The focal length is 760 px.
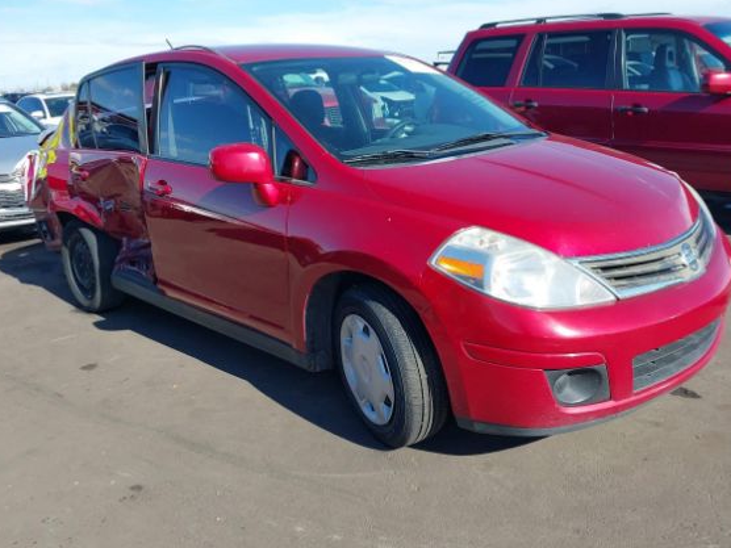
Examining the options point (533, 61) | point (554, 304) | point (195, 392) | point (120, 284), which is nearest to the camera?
point (554, 304)

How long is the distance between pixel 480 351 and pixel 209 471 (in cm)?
131

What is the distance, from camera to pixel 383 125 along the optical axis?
3775 millimetres

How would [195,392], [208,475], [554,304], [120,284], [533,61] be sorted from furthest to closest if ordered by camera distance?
[533,61] → [120,284] → [195,392] → [208,475] → [554,304]

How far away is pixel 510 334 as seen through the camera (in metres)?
2.67

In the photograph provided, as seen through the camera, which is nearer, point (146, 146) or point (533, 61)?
point (146, 146)

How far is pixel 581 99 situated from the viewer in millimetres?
6949

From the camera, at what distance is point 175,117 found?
14.1ft

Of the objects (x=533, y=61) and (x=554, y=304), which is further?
(x=533, y=61)

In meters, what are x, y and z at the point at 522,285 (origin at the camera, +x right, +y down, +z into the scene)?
(0.56, 0.04, 2.70)

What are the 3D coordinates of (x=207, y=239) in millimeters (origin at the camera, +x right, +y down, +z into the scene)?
(-808, -175, 3919)

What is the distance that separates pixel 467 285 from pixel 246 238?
1312mm

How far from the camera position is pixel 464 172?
324 centimetres

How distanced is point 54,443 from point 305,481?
1297 millimetres

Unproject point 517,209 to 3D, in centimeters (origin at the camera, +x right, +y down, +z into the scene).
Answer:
(58, -24, 288)

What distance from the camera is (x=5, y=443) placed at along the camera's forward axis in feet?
12.0

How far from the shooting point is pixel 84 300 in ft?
18.2

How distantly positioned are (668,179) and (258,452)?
2224 mm

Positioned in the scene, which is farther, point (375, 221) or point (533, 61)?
point (533, 61)

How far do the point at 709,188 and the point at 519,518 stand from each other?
4.65 metres

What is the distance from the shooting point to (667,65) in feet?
21.6

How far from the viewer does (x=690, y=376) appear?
3.05 metres

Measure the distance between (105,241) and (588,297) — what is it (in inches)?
142
